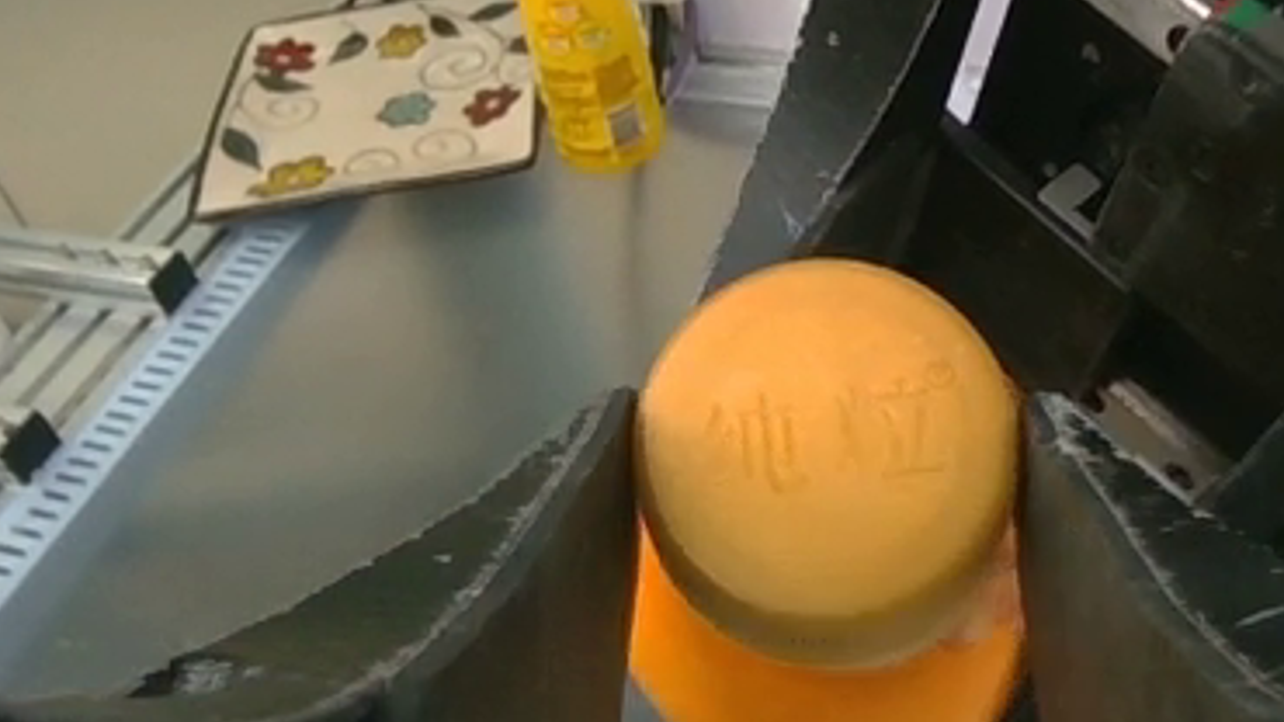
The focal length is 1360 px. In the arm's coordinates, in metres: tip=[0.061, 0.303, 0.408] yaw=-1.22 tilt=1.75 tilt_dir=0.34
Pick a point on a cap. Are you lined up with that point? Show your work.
Cap: pixel (831, 414)
Where the gripper would land if lowered straight down: (830, 411)
Offset right in the image ≈ 0.000 m
Offset up in the image ≈ -0.009 m
Image right, in the arm's axes = (cos(yaw), sin(yaw)) = (cos(-1.22), sin(-1.22)) = (0.344, -0.939)
Image up, in the arm's axes = (-sin(yaw), cos(yaw)) = (0.939, 0.344)
Move = offset right × image right + offset up × image up = 0.000 × (0.344, -0.939) + (-0.009) × (0.939, 0.344) = (-0.008, -0.003) m
New position = tip + move = (0.061, 0.303) + (-0.008, -0.003) = (0.053, 0.300) m
Length of the move = √((-0.008)² + (-0.003)²) = 0.009 m
Lined up (within 0.02 m)? 0.009 < 0.02, so yes
